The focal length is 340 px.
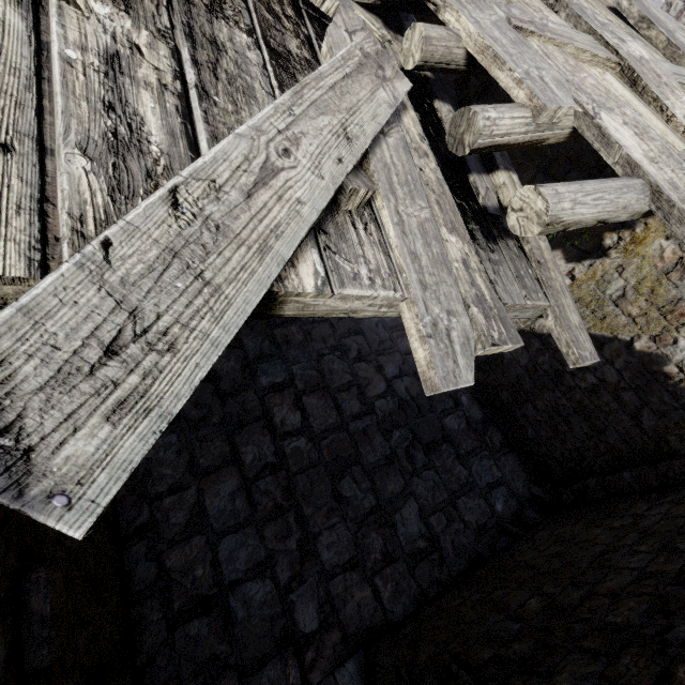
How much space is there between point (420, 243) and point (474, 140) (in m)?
1.00

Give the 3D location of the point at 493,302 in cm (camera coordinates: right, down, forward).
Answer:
(128, -34, 288)

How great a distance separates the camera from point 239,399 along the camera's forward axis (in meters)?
7.75

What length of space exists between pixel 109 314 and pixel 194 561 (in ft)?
20.9

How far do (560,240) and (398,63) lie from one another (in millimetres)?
4795

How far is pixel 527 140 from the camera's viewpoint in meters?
3.04

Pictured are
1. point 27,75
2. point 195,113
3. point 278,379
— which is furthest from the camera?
point 278,379

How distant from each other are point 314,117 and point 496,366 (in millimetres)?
8630

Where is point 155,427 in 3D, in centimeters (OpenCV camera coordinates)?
(-59, 27, 109)

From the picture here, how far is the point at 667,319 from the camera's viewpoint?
6.08 meters

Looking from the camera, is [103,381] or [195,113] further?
[195,113]

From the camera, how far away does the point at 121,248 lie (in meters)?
1.21

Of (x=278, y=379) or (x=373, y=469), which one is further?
(x=278, y=379)

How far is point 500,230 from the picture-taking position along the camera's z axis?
373 centimetres

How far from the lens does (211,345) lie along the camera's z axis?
128cm

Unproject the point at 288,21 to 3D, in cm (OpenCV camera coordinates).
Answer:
(-45, -264, 282)

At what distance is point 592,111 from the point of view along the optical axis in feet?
10.0

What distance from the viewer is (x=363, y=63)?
2.69 meters

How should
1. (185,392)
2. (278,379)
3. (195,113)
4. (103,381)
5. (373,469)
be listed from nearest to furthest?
(103,381), (185,392), (195,113), (373,469), (278,379)

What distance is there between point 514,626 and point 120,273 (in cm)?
580

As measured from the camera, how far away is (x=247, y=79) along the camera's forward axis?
2.19 meters

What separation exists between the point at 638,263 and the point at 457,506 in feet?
19.9

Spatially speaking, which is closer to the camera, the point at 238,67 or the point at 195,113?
the point at 195,113
